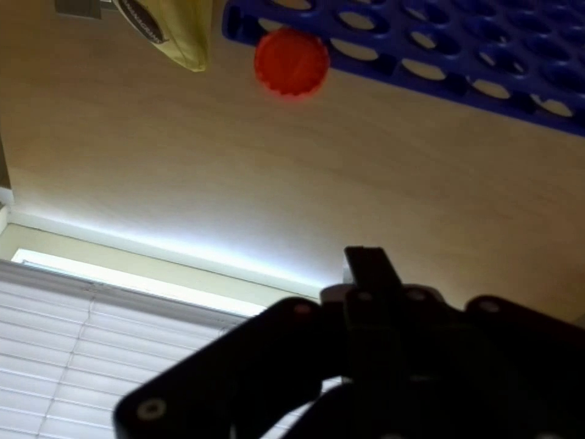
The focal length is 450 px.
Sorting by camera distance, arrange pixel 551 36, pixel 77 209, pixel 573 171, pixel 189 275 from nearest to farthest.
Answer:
pixel 551 36 < pixel 573 171 < pixel 77 209 < pixel 189 275

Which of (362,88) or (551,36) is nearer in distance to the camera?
(551,36)

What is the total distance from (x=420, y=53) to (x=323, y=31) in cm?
4.3

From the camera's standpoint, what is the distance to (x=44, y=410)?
0.55 metres

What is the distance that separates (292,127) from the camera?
0.52 metres

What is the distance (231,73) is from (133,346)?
0.40 metres

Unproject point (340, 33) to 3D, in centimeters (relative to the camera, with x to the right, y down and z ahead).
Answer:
(2.0, -7.8, 18.9)

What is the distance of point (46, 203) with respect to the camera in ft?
2.14

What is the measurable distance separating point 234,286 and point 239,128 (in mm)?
330

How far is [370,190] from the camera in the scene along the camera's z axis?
22.88 inches

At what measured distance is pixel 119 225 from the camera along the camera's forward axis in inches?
26.75

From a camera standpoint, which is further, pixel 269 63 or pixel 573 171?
pixel 573 171

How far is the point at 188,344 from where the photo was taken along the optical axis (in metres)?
0.66

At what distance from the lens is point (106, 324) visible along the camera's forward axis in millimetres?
638

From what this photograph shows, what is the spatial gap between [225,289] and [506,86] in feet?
2.05

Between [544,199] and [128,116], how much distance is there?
1.704ft

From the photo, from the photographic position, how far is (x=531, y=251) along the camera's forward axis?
0.64 meters

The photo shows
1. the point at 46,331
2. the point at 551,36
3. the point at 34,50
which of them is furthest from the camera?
the point at 46,331

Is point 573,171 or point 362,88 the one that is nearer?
point 362,88

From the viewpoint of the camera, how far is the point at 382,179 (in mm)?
566

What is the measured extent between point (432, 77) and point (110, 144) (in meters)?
0.46

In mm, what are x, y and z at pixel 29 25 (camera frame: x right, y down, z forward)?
(-269, -198, 455)

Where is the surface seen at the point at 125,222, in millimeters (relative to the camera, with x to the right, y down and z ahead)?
(-252, 5, 670)
